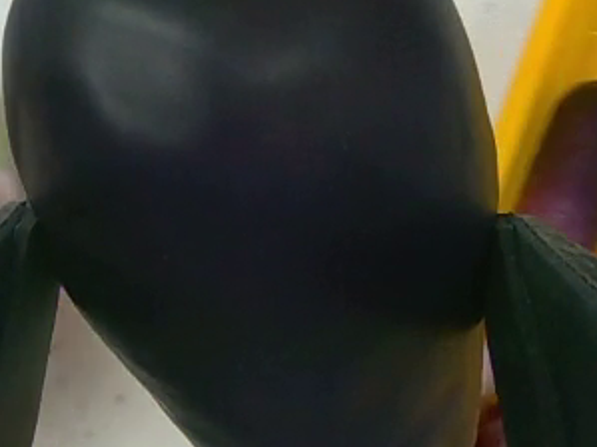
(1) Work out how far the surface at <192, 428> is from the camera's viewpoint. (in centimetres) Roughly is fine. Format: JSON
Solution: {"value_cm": 14}
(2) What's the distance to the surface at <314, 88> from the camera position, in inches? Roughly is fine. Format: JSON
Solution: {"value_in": 4}
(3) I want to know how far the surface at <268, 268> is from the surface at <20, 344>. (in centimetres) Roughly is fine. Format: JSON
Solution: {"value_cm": 4}
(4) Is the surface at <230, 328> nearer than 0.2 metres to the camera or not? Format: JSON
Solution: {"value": true}
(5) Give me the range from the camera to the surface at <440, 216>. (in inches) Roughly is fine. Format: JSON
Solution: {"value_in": 5}
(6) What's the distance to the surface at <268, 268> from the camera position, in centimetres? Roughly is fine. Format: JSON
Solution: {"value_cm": 12}
